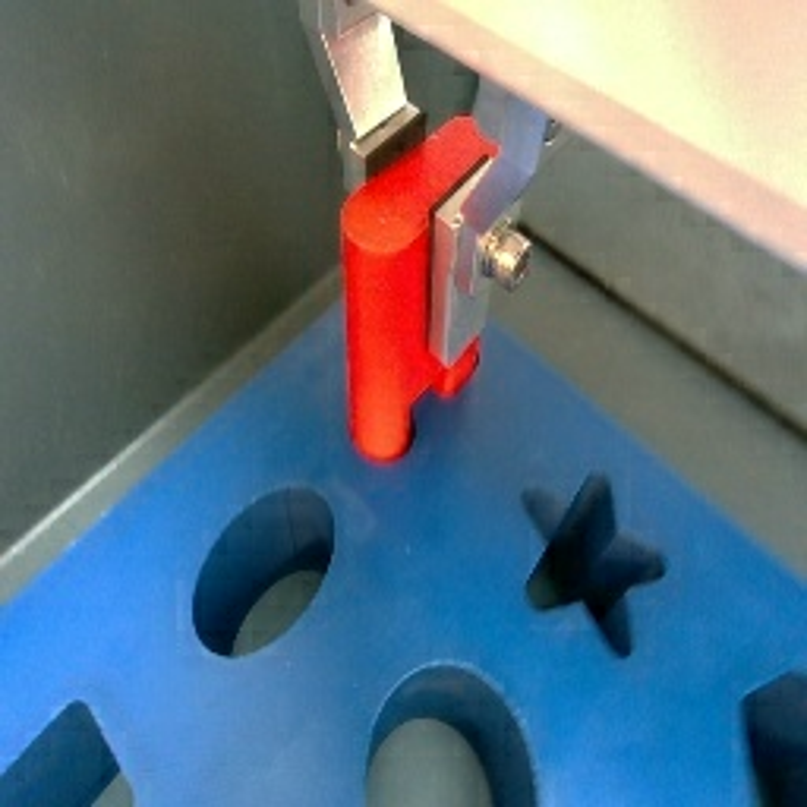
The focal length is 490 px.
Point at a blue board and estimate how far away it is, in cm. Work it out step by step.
Location: (420, 609)
Opposite edges: (61, 557), (767, 557)
Size in pixels = 767 − 61 = 706 px
Real size ≈ 21.3 cm
Depth = focal length × real size ÷ size in pixels = 490 × 21.3 ÷ 706 = 14.8 cm
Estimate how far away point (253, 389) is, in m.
0.171
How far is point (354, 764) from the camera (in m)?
0.119
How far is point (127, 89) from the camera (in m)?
0.171
